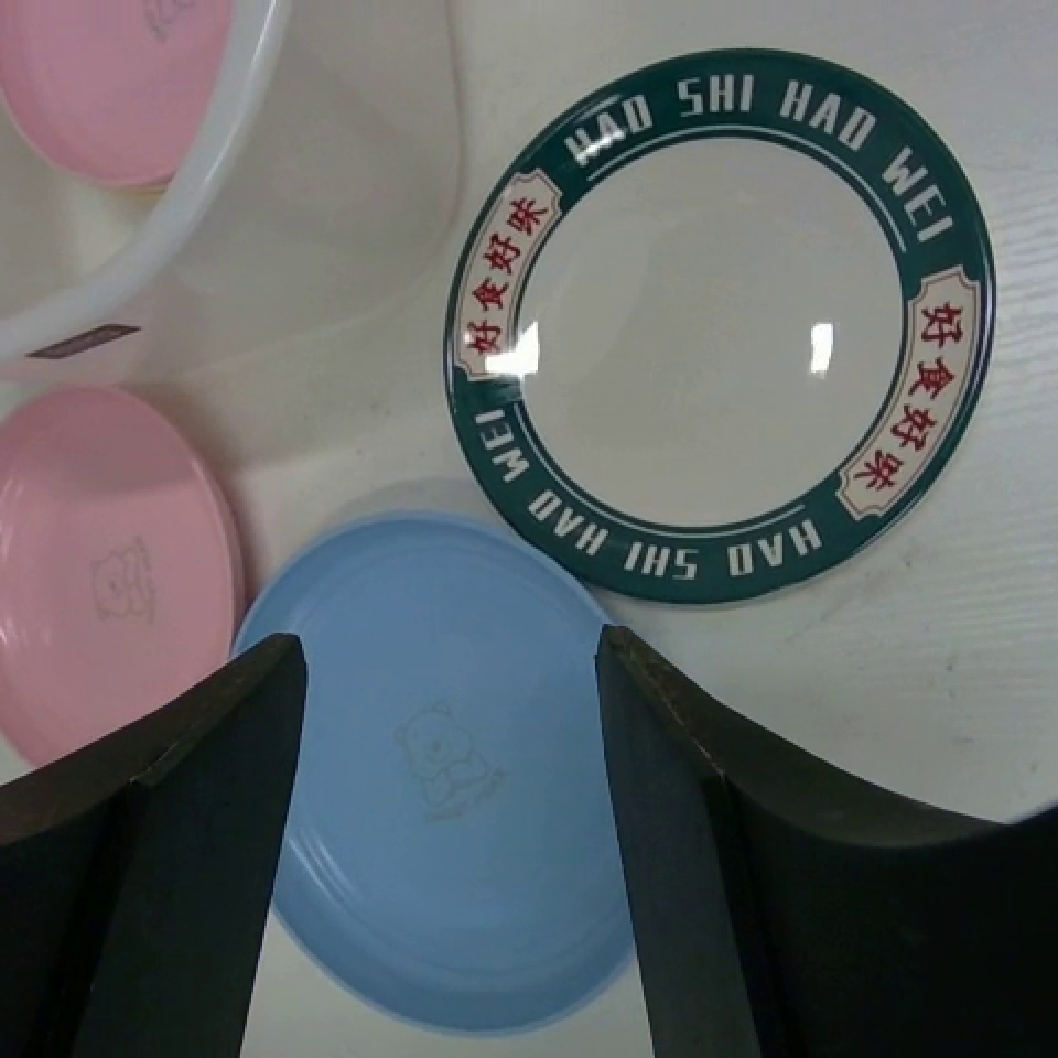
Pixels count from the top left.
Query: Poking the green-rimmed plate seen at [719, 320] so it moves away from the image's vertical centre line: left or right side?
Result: Left.
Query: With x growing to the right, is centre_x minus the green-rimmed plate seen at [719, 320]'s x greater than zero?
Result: No.
